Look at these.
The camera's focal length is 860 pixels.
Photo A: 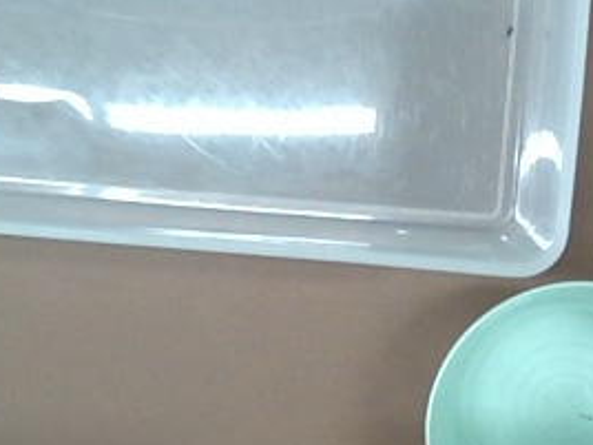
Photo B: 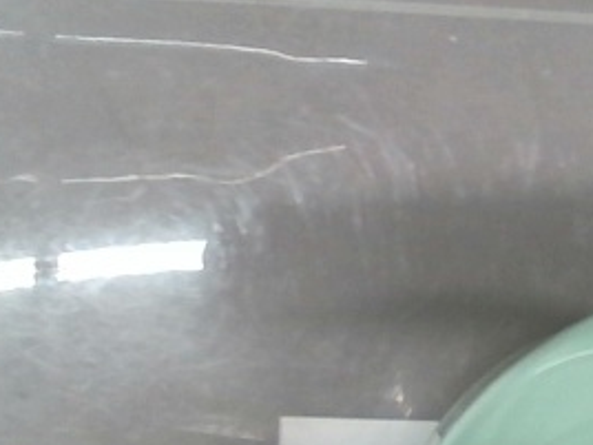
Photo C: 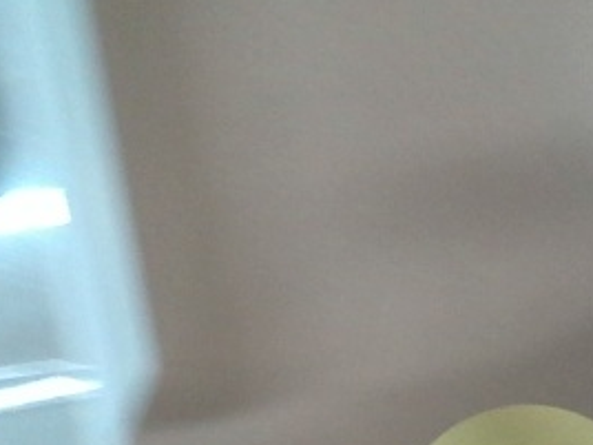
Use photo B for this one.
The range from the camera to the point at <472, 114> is 18 cm.
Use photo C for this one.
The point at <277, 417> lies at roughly 31 cm from the camera.
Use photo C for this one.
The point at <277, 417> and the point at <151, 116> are 11 cm apart.
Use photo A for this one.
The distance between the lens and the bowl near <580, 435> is 35 cm.
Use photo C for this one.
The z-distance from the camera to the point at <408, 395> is 31 cm.
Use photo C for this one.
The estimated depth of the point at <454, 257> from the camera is 31 cm.
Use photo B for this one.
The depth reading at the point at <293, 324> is 18 cm.
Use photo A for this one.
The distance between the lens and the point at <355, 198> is 37 cm.
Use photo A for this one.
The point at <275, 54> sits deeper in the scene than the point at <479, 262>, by 10 cm.
